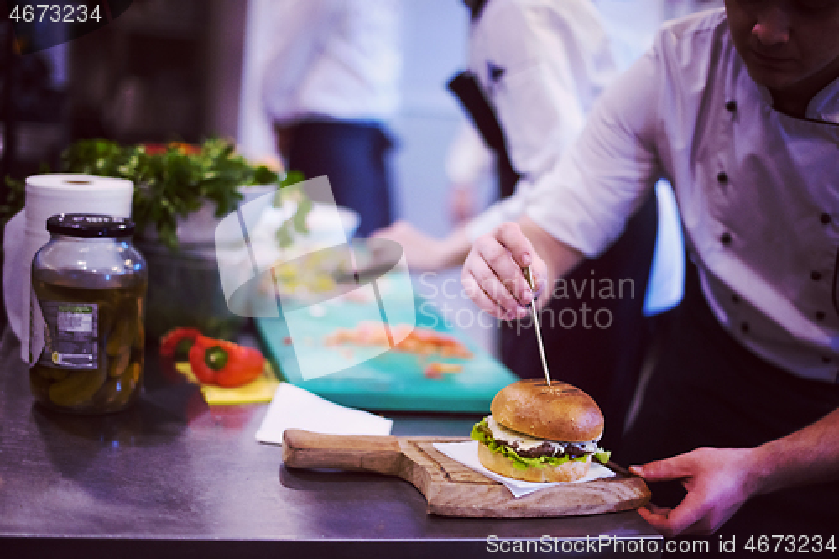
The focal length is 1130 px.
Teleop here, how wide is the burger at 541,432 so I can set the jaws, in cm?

Just about 11.4 cm.

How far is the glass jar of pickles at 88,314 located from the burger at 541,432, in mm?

Looks like 423 mm.

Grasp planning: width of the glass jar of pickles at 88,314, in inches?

Approximately 4.0 in.

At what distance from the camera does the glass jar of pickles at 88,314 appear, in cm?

102.8 cm.

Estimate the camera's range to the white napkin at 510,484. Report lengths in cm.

Its depth is about 95.9 cm.

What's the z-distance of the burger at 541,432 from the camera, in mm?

989 mm from the camera.

